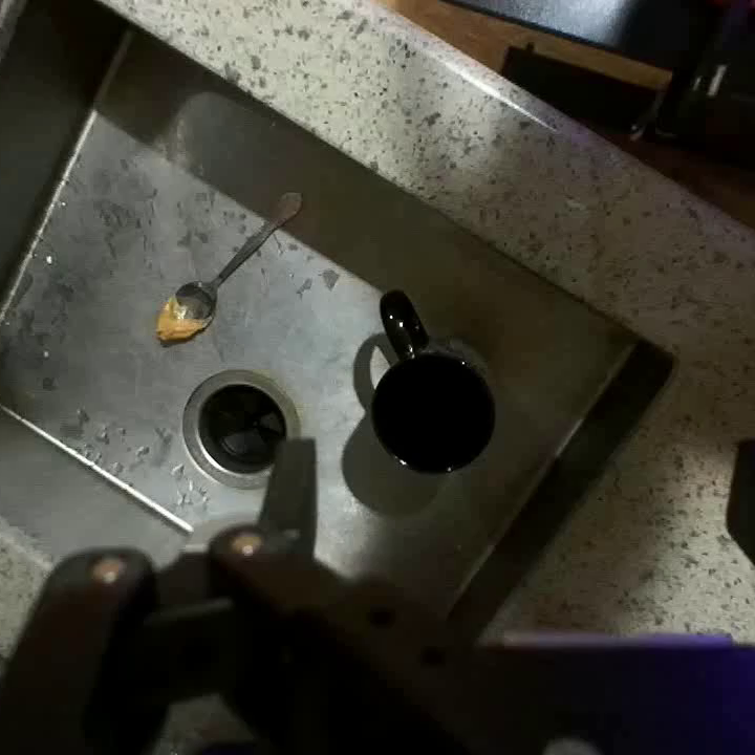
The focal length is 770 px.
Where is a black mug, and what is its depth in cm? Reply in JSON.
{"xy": [434, 410], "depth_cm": 53.8}
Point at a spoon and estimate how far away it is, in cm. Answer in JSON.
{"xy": [222, 274], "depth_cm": 70.3}
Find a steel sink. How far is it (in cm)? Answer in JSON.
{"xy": [117, 253], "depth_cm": 71.9}
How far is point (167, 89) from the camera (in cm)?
68.5
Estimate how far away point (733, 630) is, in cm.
52.6
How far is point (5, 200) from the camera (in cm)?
66.2
